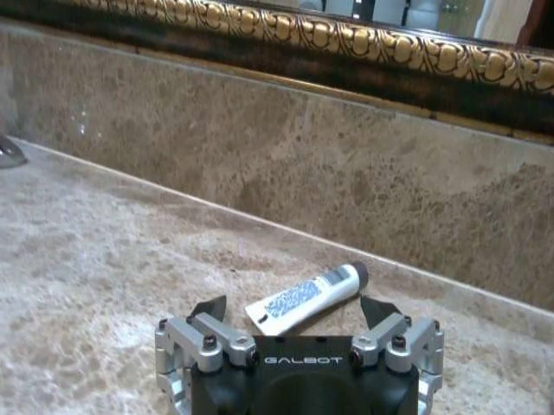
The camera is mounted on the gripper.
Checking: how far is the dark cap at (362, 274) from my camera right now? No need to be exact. about 26 cm
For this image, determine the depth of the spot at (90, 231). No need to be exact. about 27 cm
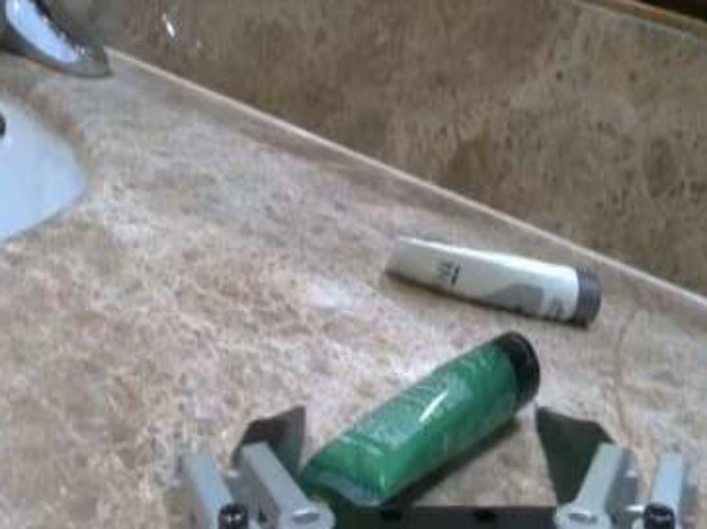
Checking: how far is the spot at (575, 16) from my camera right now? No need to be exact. about 41 cm
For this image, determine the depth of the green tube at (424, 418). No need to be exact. about 22 cm
